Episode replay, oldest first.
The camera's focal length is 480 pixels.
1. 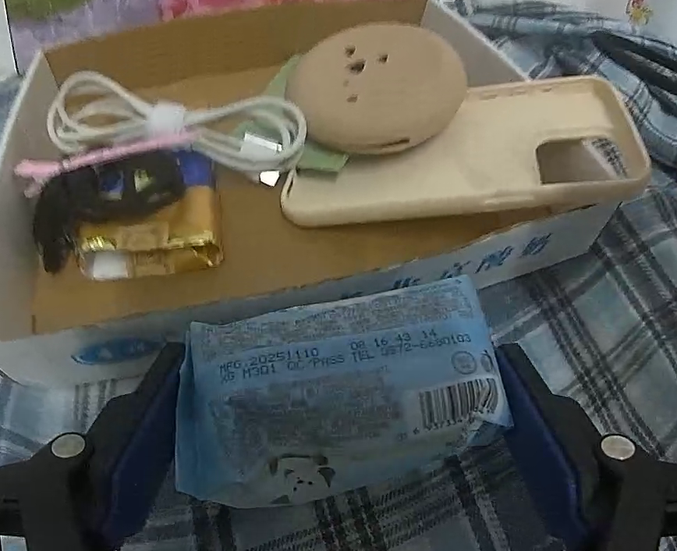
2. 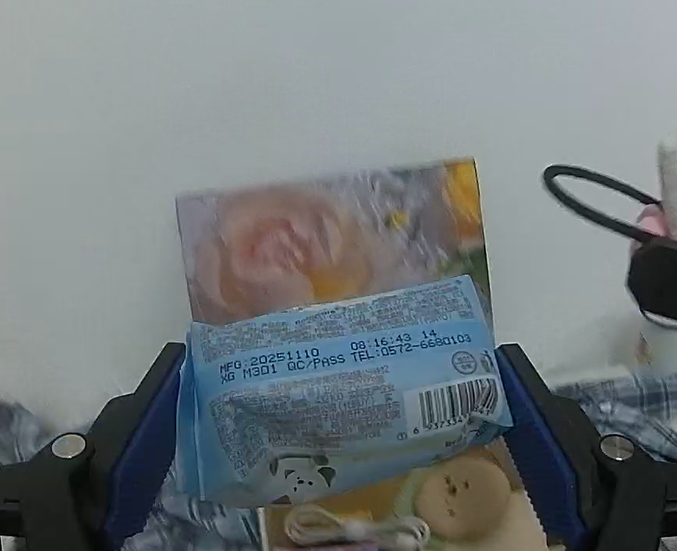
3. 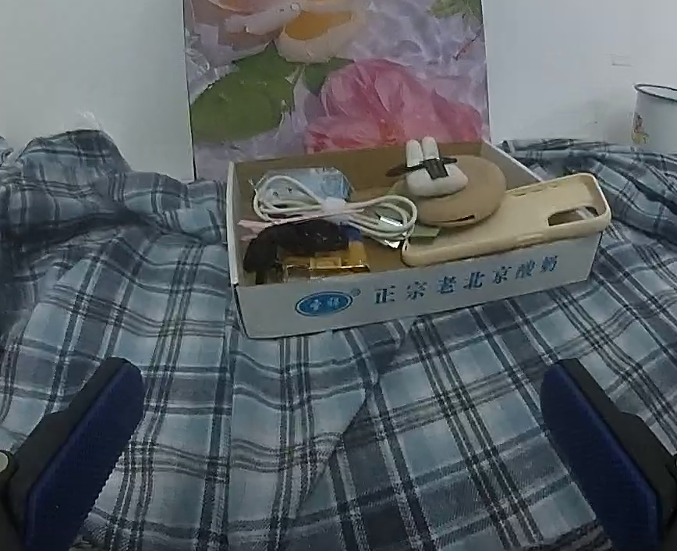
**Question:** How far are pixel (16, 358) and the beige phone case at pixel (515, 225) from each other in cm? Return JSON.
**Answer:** {"result_cm": 33.5}

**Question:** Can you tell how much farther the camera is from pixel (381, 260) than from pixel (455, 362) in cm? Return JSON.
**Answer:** {"result_cm": 8.1}

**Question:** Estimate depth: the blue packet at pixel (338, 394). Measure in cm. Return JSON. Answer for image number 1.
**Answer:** {"result_cm": 9.8}

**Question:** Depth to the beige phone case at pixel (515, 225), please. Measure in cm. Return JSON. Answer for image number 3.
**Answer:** {"result_cm": 31.6}

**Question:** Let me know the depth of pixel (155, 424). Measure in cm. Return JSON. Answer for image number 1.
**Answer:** {"result_cm": 8.8}

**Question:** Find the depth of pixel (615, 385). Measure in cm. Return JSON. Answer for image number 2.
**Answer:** {"result_cm": 47.1}

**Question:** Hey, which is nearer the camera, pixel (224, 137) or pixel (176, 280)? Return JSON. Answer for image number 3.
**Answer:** {"result": "pixel (176, 280)"}

